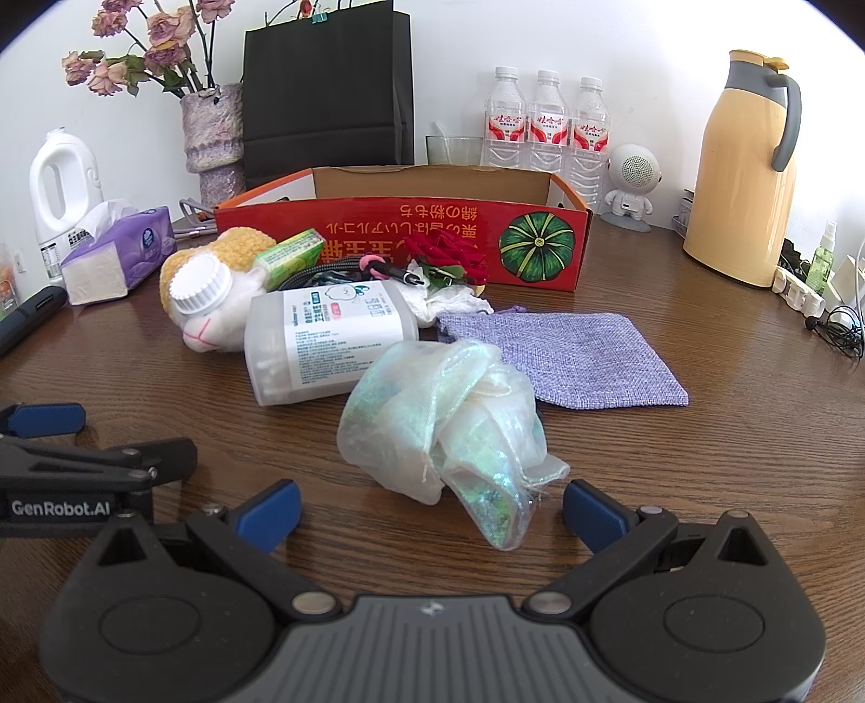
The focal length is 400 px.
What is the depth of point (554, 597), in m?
0.058
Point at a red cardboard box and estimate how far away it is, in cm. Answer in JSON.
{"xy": [530, 223], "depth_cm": 27.6}
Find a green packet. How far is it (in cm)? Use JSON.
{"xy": [298, 252], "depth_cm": 26.9}
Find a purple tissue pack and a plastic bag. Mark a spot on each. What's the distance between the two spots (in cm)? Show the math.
Purple tissue pack: at (106, 267), depth ≈ 30.2 cm
Plastic bag: at (437, 416), depth ≈ 10.9 cm
Difference across the image ≈ 36.9 cm
Depth difference = 30.2 − 10.9 = 19.3 cm
Straight-line distance = √(difference across the image² + depth difference²) = √(36.9² + 19.3²) = 41.6 cm
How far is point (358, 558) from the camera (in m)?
0.135
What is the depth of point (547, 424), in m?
0.189
